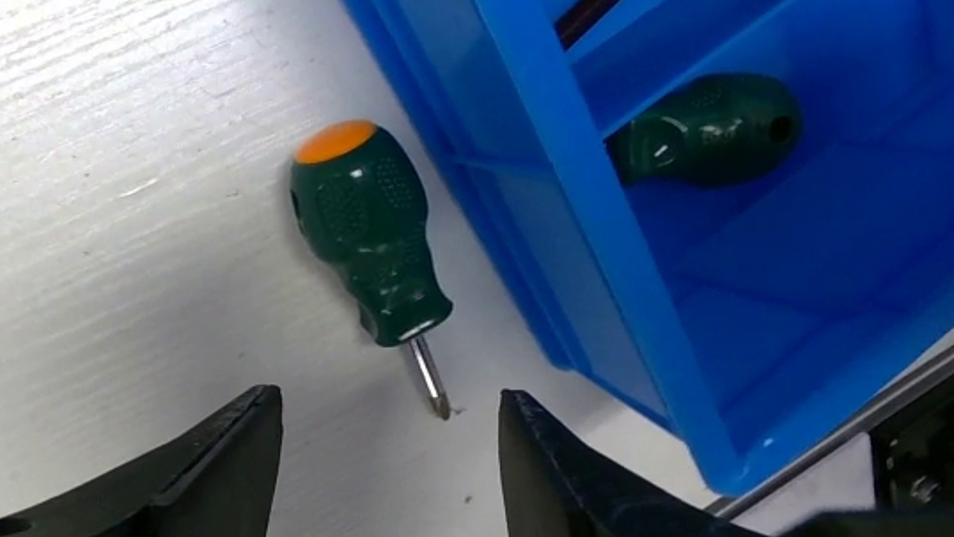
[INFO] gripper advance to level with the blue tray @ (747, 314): 55 mm
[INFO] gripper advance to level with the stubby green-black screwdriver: 55 mm
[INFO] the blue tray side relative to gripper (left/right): right
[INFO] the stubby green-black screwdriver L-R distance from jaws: left: 9 mm
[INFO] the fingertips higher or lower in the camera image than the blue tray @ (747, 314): lower
